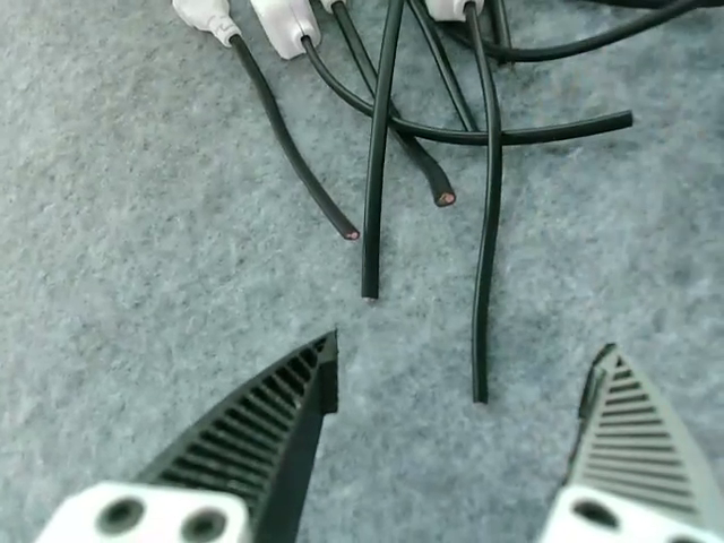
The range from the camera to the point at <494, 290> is 0.155 m.
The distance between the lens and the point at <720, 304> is 0.137 m.
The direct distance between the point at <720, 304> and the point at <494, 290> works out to 0.058 m.
